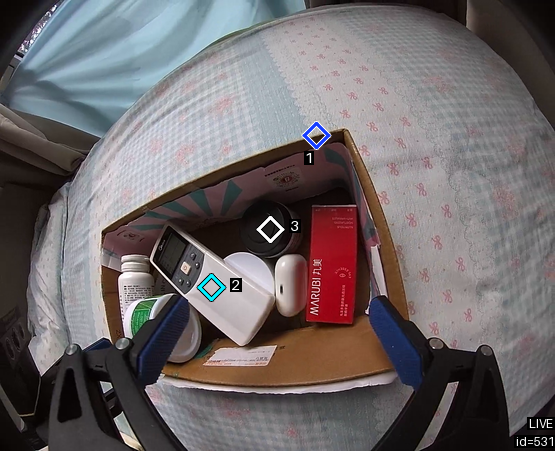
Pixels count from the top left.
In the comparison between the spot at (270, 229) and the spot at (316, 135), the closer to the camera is the spot at (316, 135).
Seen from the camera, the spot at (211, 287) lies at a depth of 188 millimeters.
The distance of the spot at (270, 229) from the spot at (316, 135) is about 92 millimeters.
